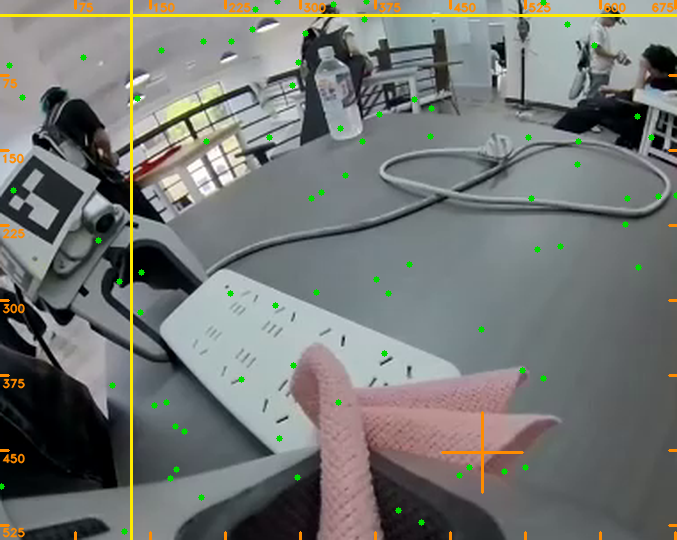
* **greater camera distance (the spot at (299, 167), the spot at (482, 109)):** the spot at (482, 109)
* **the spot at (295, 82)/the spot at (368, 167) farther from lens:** the spot at (295, 82)
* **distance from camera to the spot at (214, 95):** 4235 millimetres
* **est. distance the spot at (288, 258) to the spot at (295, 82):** 3691 millimetres
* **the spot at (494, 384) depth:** 112 millimetres
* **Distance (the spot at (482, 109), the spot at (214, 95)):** 4556 millimetres
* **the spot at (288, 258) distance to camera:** 284 millimetres
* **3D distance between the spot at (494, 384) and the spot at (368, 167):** 386 millimetres
